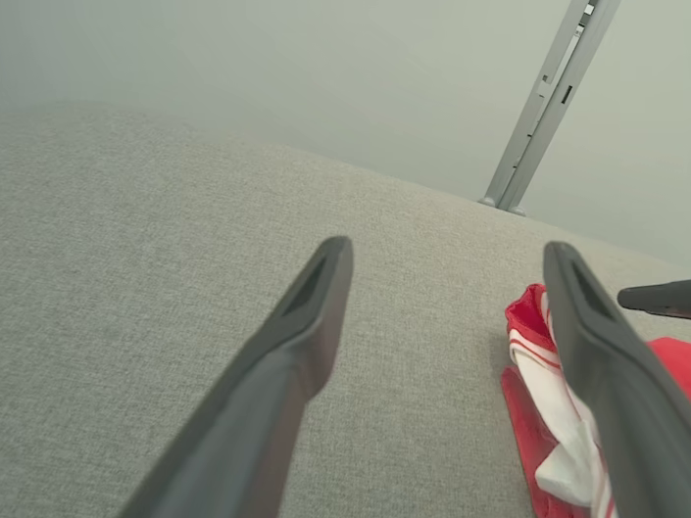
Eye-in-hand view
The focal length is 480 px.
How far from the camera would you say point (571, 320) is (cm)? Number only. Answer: 8.1
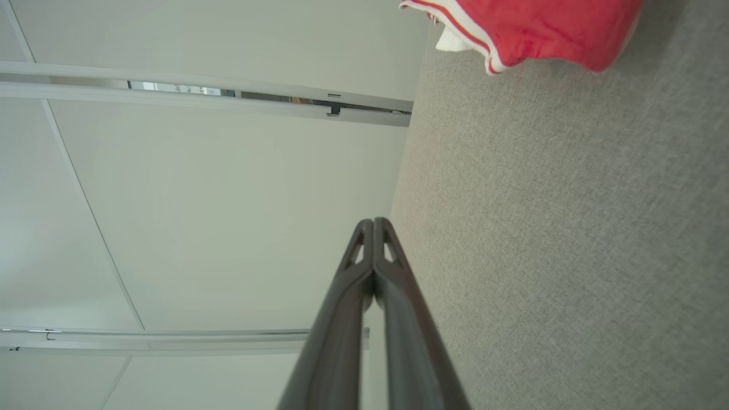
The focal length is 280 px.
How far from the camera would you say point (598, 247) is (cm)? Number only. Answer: 14.5
